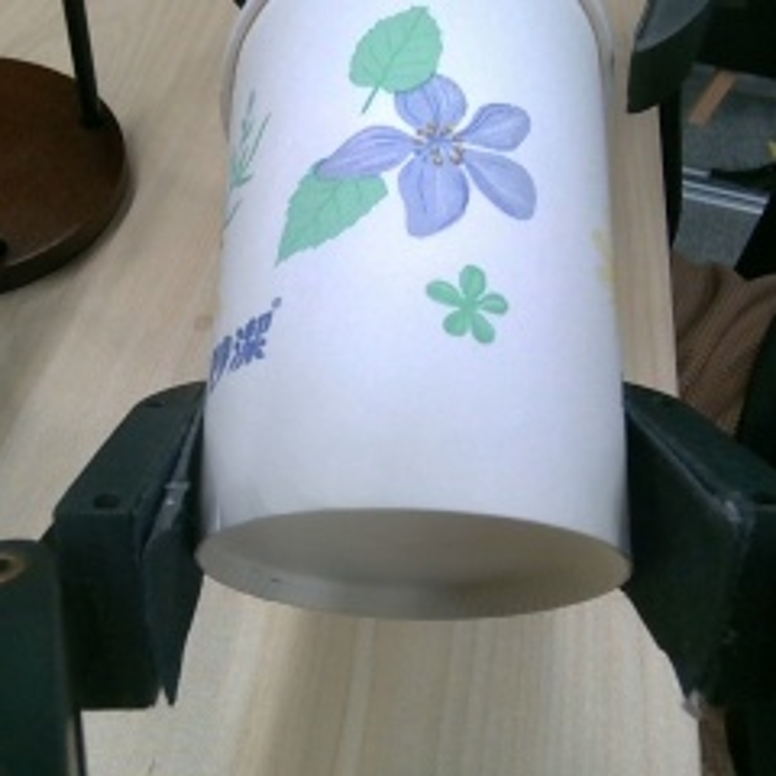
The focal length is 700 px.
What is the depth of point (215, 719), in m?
0.158
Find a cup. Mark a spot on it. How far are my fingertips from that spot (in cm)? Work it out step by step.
Where the fingertips would meet: pixel (396, 435), depth ≈ 11.4 cm
Cup: pixel (412, 324), depth ≈ 6.8 cm
Ahead = object depth - fingertip depth = 6.8 - 11.4 = -4.6 cm
Right of the fingertips ≈ -0.2 cm
Down from the fingertips ≈ -1.4 cm
Straight-line distance = sqrt(ahead^2 + right^2 + down^2) = sqrt((-4.6)^2 + (-0.2)^2 + (-1.4)^2) = 4.8 cm
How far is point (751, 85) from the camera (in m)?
1.480
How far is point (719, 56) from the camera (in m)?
1.316
